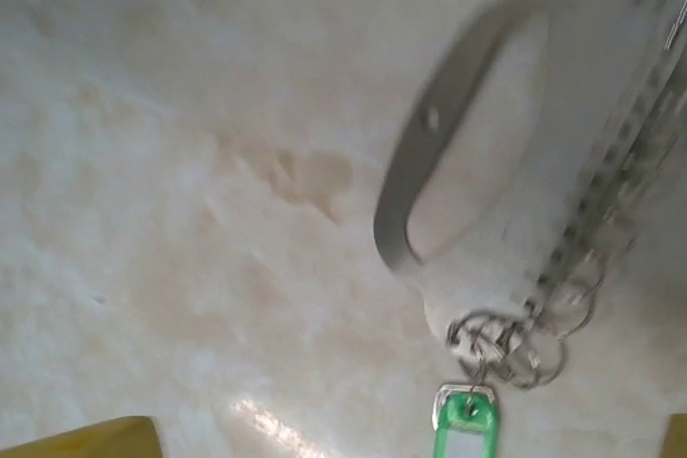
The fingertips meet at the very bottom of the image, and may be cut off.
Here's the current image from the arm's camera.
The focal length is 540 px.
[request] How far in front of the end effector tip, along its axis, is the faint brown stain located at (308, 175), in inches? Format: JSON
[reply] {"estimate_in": 6.1}
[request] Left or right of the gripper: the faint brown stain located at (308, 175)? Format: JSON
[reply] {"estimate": "left"}
